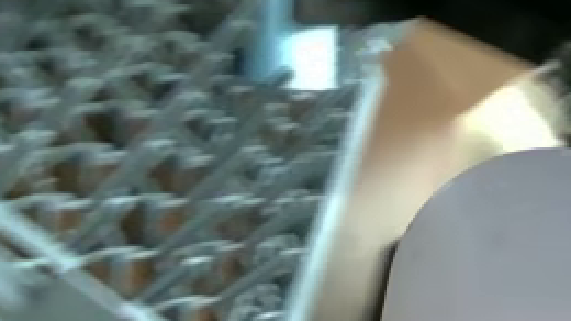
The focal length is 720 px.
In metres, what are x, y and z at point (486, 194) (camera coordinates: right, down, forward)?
(0.035, 0.006, 0.120)

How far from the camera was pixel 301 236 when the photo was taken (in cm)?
57.1

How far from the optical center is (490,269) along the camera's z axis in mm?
90

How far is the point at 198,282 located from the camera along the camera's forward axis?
0.499 meters

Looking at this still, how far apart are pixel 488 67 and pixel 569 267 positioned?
36.39 inches

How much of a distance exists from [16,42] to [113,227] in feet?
0.462

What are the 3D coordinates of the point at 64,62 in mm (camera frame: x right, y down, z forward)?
(-151, -68, 516)

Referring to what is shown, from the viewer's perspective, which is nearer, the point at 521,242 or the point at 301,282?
the point at 521,242

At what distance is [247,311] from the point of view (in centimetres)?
50.4

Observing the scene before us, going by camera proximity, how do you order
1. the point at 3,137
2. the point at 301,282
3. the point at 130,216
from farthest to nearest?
the point at 301,282 → the point at 130,216 → the point at 3,137

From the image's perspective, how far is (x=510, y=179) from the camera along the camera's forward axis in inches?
4.79

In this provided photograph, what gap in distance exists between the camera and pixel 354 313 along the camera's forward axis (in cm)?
60.9

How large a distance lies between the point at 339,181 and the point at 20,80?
27.4 cm

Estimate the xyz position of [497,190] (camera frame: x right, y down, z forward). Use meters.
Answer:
(0.037, 0.005, 0.120)

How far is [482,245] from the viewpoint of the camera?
0.100 meters

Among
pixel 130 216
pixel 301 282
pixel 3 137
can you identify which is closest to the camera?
pixel 3 137

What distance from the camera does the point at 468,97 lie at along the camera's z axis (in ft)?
3.255

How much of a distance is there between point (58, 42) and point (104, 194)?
0.119 metres

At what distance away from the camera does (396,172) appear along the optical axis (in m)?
0.775

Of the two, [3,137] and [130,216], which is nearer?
[3,137]

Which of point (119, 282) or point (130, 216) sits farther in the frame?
point (130, 216)

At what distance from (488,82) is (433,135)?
6.08 inches

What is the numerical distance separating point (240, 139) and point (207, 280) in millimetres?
133
